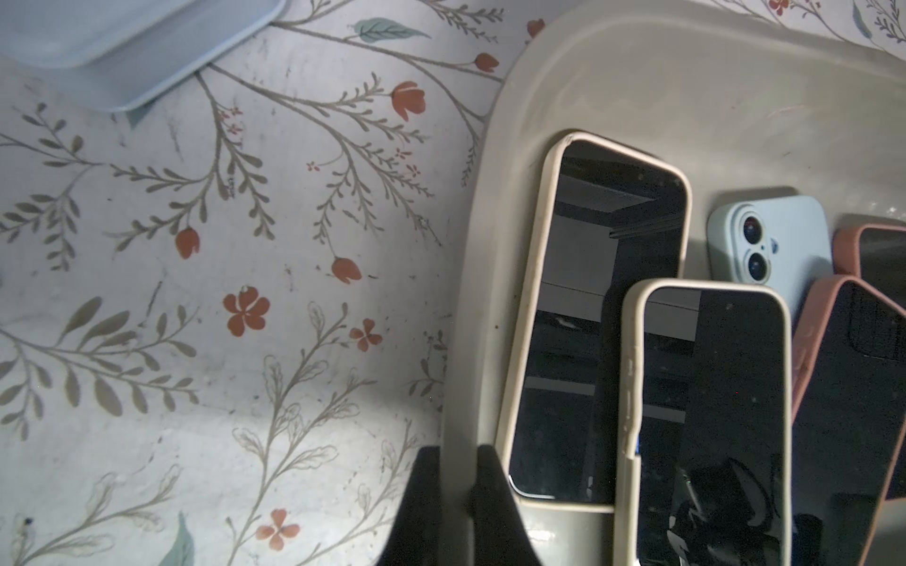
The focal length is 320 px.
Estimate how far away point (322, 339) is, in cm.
12.7
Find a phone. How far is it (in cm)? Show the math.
Location: (615, 199)
Edge pixels: (560, 508), (625, 147)
Apparent size = sqrt((625 - 560)^2 + (508 - 147)^2) = 367 px
Real size: about 14.3 cm
Depth = focal length * real size / apparent size = 320 * 14.3 / 367 = 12.5 cm
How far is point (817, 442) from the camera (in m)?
0.146
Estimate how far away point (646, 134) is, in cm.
14.0
